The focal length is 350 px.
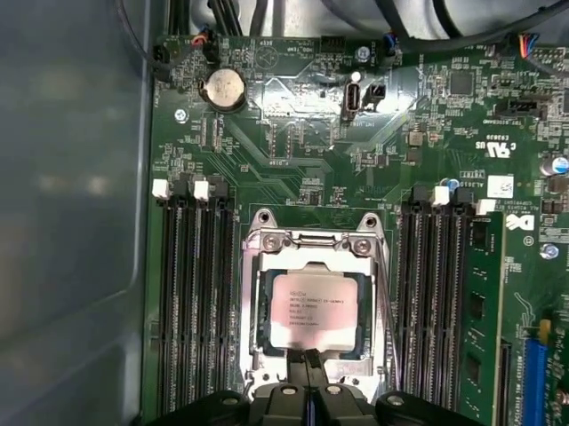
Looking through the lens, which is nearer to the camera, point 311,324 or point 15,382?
point 15,382

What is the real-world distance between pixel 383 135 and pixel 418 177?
0.093ft

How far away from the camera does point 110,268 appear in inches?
6.24

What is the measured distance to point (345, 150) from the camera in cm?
18.4

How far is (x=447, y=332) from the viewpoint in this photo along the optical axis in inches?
7.07

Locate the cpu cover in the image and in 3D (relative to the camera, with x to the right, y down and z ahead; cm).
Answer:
[311, 262], at (1.4, 2.3, 17.8)

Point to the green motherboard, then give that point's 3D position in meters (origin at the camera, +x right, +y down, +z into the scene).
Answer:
(293, 132), at (0.005, -0.044, 0.185)

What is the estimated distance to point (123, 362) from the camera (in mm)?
178

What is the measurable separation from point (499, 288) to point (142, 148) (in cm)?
18.2

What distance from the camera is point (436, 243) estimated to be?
7.06 inches

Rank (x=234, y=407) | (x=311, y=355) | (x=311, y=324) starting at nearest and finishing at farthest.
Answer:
(x=234, y=407) < (x=311, y=355) < (x=311, y=324)

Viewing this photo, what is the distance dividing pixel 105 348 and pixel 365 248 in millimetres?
131

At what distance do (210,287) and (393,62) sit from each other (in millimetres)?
152

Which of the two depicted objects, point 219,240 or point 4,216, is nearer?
point 4,216

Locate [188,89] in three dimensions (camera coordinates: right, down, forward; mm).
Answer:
(-51, -68, 187)

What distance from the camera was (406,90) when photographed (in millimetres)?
183

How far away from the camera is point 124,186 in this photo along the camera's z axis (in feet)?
0.554

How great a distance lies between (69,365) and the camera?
0.434ft

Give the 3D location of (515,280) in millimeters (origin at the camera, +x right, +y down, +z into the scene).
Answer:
(120, 33, 181)
